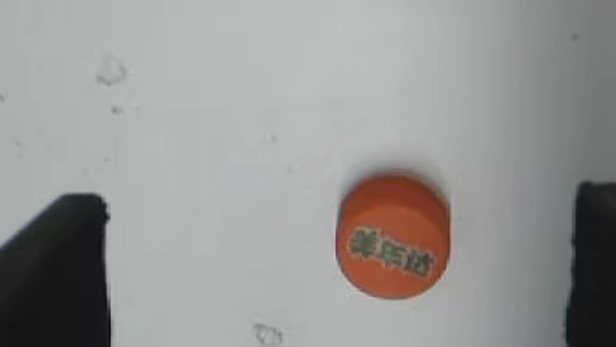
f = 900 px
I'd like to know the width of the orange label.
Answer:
1.1 inches.
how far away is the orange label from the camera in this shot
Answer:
8.7 inches.
